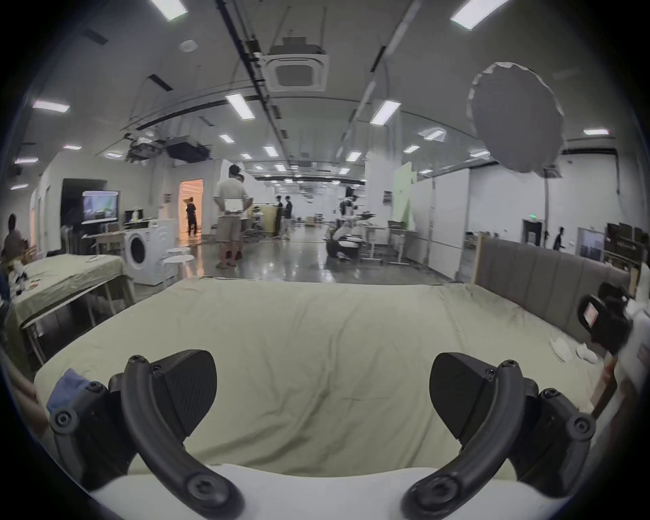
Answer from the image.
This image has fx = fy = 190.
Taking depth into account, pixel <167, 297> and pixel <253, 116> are 4.9 meters apart.
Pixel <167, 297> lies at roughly 0.7 meters from the camera.
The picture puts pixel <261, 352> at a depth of 0.5 meters.
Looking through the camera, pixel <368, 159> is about 5.7 meters away.
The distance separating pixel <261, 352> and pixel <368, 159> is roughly 6.5 meters.
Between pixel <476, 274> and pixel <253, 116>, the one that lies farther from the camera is pixel <253, 116>.
